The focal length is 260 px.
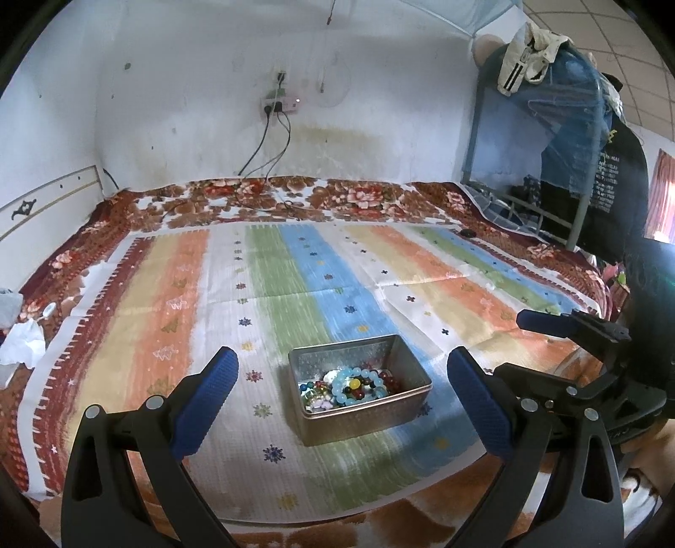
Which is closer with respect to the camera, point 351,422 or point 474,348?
point 351,422

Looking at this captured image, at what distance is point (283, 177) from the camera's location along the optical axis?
3.828ft

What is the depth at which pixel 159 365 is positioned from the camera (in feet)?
0.928

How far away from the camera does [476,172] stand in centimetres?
145.7

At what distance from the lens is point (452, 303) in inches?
21.11

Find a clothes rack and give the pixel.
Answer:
(569,148)

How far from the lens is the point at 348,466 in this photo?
0.222 meters

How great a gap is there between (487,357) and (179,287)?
597 millimetres

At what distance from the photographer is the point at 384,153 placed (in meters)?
1.297

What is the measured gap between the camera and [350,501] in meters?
0.186

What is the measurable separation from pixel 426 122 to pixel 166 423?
1.631m

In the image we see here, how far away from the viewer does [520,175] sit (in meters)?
1.487

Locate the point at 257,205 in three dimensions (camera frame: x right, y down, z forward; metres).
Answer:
(-0.343, -0.295, 0.985)

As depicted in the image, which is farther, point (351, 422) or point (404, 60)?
point (404, 60)

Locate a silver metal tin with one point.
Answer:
(363, 422)

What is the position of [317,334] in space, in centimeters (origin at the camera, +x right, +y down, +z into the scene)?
(-4.1, 9.2, 41.2)

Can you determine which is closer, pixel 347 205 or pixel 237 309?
pixel 237 309

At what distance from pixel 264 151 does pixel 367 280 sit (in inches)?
36.12

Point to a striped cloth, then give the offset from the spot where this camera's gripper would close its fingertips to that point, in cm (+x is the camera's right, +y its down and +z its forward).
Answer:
(295, 270), offset (-10.5, -5.3, 45.1)

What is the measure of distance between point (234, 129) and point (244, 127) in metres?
0.048

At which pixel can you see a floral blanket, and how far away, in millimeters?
[295,198], 1087 millimeters
